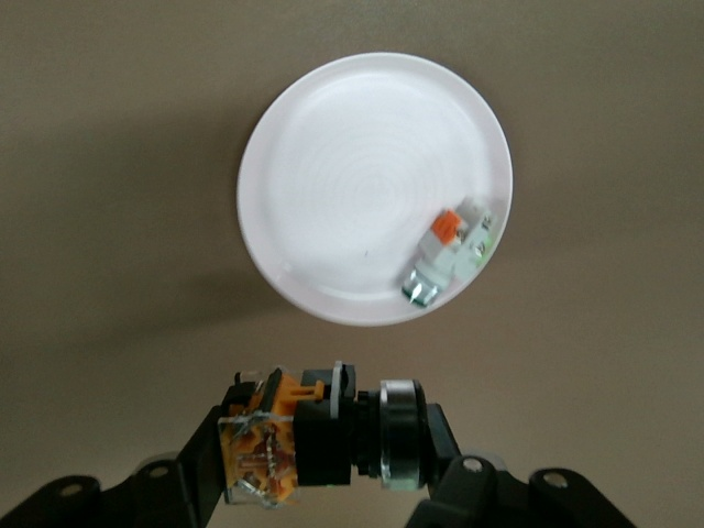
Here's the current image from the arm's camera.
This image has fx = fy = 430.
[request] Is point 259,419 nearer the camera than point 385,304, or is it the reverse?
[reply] point 259,419
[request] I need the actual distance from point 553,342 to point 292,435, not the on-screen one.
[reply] 31.0 centimeters
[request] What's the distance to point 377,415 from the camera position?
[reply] 13.5 centimeters
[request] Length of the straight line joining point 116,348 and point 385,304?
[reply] 21.1 centimeters
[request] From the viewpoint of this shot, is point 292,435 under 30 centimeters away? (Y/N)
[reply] Y
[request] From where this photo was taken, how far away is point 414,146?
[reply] 28.7 centimeters
